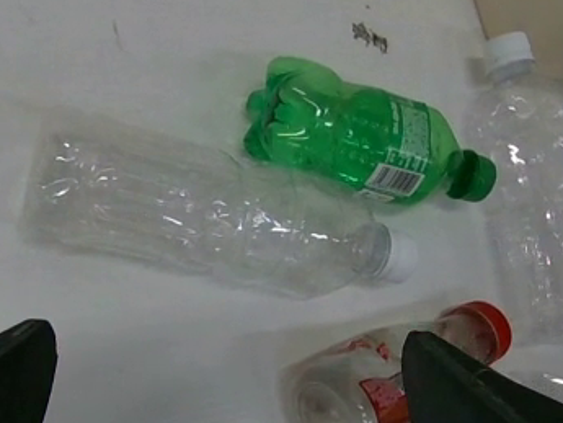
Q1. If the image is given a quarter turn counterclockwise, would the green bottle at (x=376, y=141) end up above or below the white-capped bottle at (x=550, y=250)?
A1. below

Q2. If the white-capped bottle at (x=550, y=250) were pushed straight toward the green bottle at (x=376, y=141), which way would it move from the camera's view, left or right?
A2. left

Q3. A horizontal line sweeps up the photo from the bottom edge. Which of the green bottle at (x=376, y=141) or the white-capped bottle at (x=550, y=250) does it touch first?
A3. the white-capped bottle

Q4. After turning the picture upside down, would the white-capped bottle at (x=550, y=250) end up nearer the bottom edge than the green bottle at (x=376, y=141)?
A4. no

